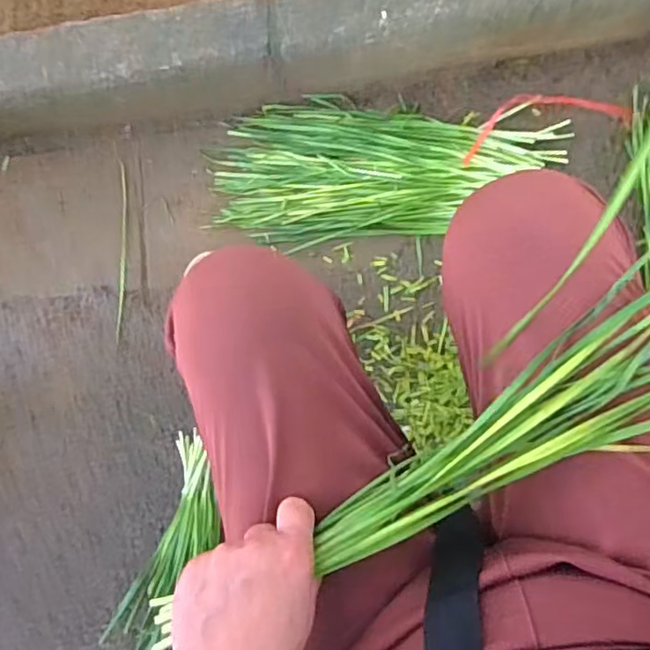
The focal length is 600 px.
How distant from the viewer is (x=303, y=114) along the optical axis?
869mm

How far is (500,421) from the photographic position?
0.374 metres

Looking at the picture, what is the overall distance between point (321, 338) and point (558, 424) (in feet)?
0.523

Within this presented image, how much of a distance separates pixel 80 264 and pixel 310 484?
682mm

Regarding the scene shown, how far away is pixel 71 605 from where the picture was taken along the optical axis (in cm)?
89.4

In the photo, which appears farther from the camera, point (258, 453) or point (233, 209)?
point (233, 209)

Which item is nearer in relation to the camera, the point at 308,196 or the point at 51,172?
the point at 308,196

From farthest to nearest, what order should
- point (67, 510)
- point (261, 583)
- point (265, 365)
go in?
point (67, 510) > point (265, 365) > point (261, 583)

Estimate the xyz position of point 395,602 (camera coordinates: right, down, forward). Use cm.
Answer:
(4.4, 17.3, 37.6)

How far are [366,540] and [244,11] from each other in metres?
0.678

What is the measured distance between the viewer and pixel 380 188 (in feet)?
2.678

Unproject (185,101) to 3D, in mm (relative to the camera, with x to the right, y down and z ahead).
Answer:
(-198, -317, 857)

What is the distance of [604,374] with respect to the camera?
0.372 meters

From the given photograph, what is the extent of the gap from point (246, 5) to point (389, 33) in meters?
0.189

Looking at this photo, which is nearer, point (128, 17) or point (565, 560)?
point (565, 560)

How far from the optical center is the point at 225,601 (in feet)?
1.074

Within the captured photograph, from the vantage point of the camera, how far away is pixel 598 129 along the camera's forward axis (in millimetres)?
808

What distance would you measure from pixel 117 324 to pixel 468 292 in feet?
2.101

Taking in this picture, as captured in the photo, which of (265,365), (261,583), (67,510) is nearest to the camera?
(261,583)

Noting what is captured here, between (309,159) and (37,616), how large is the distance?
2.578 feet

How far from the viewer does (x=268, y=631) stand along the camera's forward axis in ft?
1.050

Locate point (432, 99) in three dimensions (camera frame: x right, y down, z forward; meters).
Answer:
(0.151, -0.318, 0.852)

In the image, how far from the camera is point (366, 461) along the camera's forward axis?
0.405 metres
